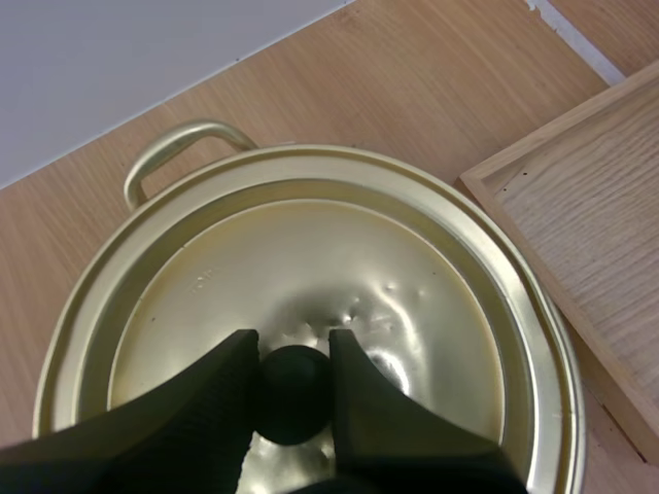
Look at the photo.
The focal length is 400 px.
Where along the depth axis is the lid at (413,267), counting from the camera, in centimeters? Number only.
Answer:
14.1
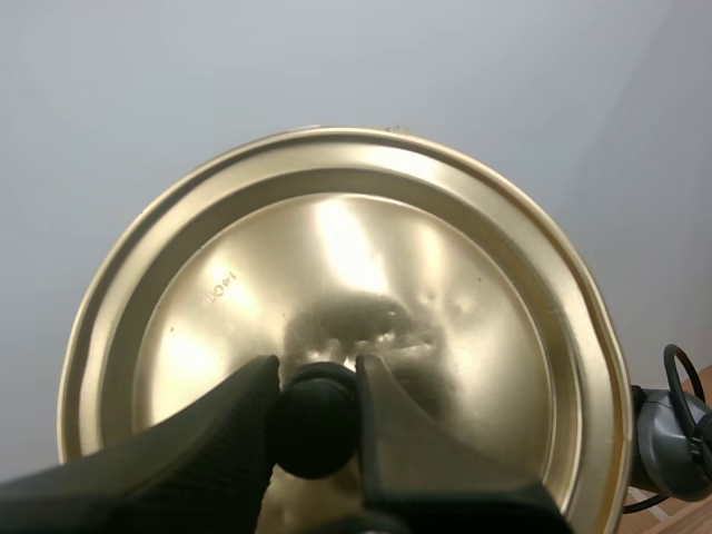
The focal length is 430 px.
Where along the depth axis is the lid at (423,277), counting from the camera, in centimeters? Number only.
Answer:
14.3
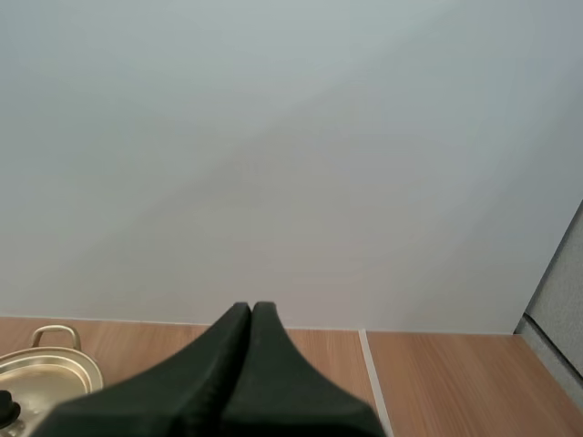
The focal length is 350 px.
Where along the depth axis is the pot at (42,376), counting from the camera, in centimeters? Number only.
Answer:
37.9
